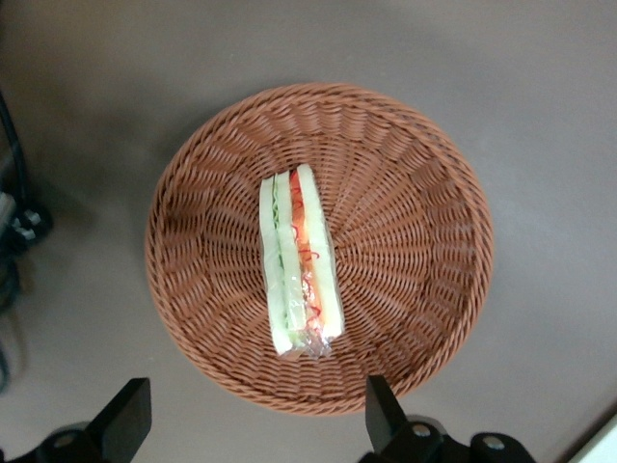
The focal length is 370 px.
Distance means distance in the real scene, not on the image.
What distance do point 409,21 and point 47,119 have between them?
1.106 feet

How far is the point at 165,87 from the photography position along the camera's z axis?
33.5cm

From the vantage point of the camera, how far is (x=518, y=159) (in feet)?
1.132

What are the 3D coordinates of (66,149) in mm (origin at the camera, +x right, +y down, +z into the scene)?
(-230, -81, 349)

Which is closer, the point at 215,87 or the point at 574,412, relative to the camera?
the point at 215,87

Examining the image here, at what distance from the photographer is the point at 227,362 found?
0.352m

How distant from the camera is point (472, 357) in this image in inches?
15.43

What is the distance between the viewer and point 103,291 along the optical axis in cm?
38.1

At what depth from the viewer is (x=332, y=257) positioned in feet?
0.931

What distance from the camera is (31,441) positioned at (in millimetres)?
425

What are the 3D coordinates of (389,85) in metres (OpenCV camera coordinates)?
(0.070, -0.134, 0.332)

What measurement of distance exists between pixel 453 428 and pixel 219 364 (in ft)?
0.884

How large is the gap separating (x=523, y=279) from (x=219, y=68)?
35.3 cm

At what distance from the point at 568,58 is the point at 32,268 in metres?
0.543

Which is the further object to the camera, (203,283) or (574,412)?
(574,412)

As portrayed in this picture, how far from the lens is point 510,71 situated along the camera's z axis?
0.328 metres

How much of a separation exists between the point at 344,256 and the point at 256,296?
0.094 meters

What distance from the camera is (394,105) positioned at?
281mm

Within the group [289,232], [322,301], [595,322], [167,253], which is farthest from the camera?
[595,322]

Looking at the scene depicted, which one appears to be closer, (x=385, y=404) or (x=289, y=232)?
(x=385, y=404)

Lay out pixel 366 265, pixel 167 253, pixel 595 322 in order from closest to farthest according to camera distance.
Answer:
pixel 167 253 < pixel 366 265 < pixel 595 322

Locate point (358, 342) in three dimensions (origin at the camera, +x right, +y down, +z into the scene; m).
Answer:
(0.047, 0.107, 0.377)
